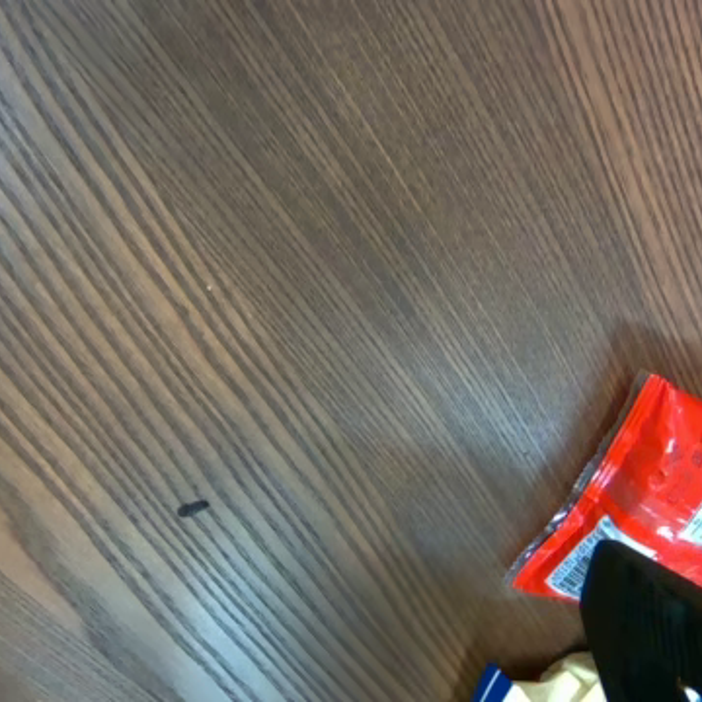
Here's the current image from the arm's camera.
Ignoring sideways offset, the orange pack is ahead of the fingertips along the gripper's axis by 12.1 cm.
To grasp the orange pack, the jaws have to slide right.
